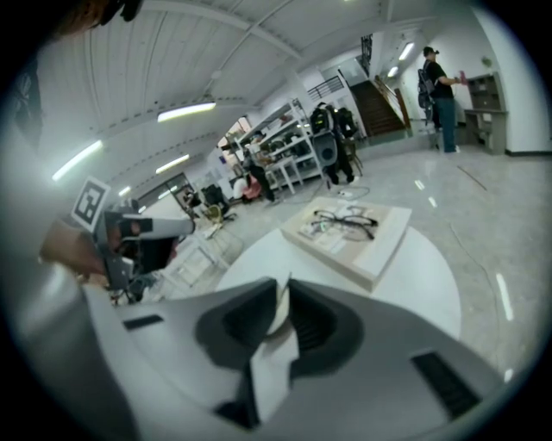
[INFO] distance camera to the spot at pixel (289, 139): 2.775 m
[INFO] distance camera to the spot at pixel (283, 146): 3.040 m
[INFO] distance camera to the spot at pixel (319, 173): 2.837 m
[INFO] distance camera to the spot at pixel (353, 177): 1.881 m
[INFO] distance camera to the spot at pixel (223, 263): 1.387 m
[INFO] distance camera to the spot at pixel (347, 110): 2.745 m
